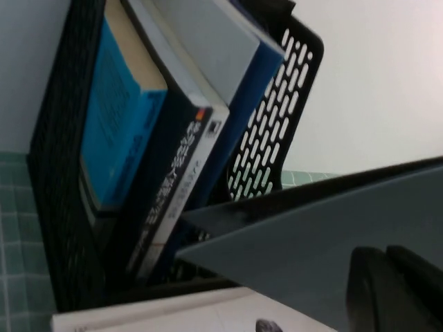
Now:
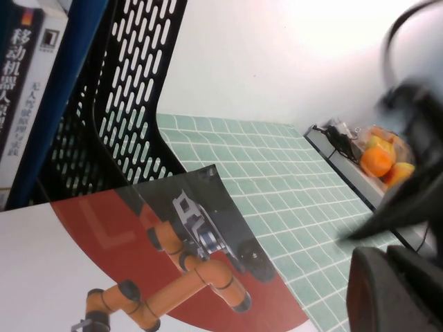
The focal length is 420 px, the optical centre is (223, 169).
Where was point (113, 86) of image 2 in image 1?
[241, 149]
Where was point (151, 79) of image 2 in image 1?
[277, 143]
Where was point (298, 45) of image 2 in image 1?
[421, 101]
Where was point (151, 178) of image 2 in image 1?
hidden
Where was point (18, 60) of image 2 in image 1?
[188, 145]
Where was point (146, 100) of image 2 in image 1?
[272, 162]
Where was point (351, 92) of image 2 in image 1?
out of view
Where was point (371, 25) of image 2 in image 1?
out of view
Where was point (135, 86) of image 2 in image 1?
[261, 149]
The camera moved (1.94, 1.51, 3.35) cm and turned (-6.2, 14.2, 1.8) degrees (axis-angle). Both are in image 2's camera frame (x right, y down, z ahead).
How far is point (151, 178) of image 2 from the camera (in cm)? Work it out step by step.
Same point in image 1: hidden, so can't triangulate
Depth by eye ≈ 52.6 cm
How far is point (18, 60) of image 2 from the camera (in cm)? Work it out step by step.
Same point in image 1: (188, 145)
Lens distortion: small
Without the rotation = (188, 145) rotated by (6.2, -14.2, -1.8) degrees = (76, 99)
Shift in x = 76 - 18 = 58 px
Pixels from centre = 76 - 223 = -147 px
Depth = (focal length · move right - pixels from centre · move ahead) / shift = (420 · 1.94 - (-147) · 3.35) / 58 = (814.8 - (-492.45)) / 58 = 1307.25 / 58 = 22.5 cm
